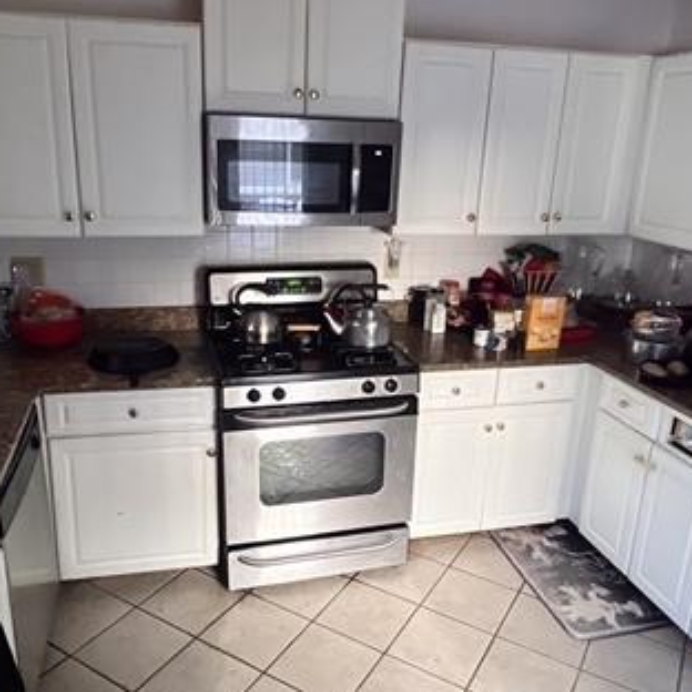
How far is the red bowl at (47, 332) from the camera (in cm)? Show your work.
Opposite edges: (11, 336), (83, 333)
Actual span ≈ 27.0 cm
Span in the image = √((83 − 11)² + (336 − 333)²) = 72 px
Focal length ≈ 690 px
Depth = focal length × actual span ÷ span in the image = 690 × 27.0 ÷ 72 = 258.8 cm
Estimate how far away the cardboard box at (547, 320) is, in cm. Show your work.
Opposite edges: (544, 295), (544, 353)
Actual span ≈ 24.2 cm
Span in the image = 353 − 295 = 58 px
Depth = focal length × actual span ÷ span in the image = 690 × 24.2 ÷ 58 = 287.9 cm
